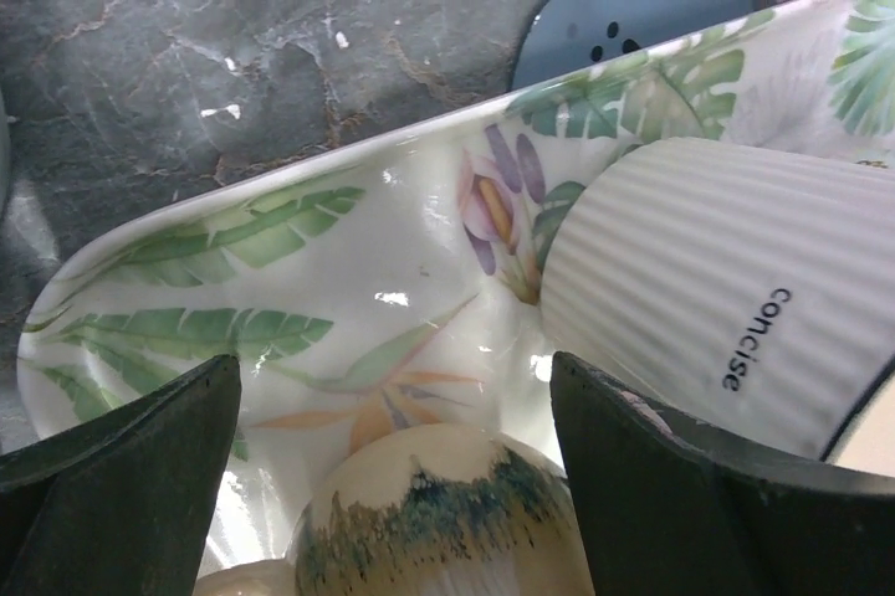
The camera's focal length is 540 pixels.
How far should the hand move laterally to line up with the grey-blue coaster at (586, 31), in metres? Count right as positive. 0.055
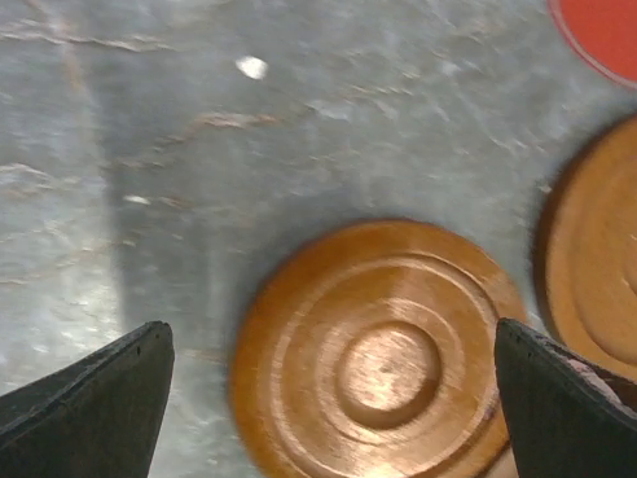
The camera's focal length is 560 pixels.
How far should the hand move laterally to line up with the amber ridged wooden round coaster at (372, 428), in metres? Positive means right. 0.014
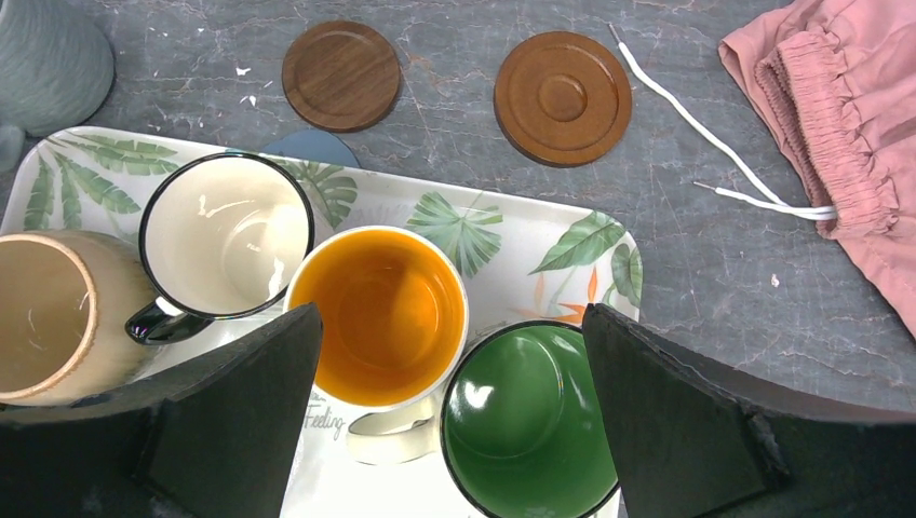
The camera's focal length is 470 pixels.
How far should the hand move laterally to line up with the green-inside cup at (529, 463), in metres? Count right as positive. 0.051
